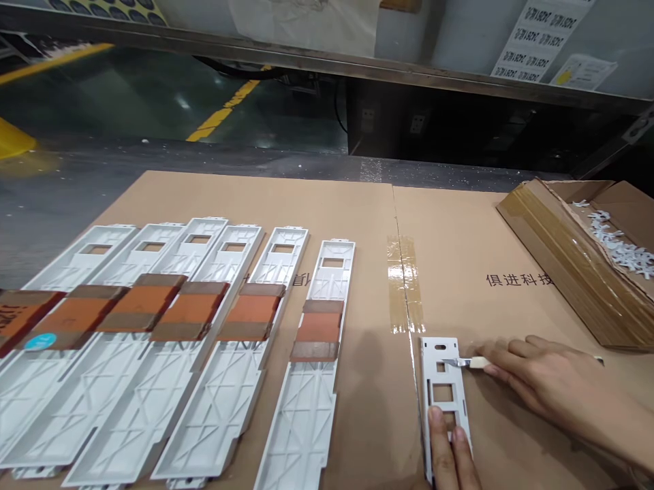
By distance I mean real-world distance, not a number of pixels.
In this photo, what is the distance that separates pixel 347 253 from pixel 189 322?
0.20m

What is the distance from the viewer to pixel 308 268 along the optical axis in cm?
33.4

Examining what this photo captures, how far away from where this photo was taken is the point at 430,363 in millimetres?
224

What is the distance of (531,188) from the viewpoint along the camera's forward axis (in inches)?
11.30

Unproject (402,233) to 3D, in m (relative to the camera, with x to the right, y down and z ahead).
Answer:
(0.126, -0.025, 0.347)

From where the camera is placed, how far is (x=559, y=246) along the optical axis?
24.4cm

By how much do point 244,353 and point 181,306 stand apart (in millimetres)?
99

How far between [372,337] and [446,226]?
266 mm

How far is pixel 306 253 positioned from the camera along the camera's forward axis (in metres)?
0.35

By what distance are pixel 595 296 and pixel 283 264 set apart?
1.434 feet

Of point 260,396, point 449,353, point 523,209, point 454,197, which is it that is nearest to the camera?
point 449,353

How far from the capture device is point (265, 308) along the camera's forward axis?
27.7cm

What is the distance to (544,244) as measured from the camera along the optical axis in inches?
10.65

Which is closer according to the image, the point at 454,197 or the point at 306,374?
the point at 306,374

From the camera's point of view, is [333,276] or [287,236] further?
[287,236]

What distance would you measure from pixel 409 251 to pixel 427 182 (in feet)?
0.80

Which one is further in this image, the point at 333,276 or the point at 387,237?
the point at 387,237

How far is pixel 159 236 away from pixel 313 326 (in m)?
0.29

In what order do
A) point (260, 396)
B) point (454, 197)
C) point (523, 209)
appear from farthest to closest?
point (454, 197) → point (523, 209) → point (260, 396)

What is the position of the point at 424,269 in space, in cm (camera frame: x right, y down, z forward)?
(14.6, 5.0, 30.4)

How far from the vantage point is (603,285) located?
0.631 ft

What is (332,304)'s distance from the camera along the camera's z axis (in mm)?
266

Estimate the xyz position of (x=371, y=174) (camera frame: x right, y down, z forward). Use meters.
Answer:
(0.096, -0.204, 0.464)
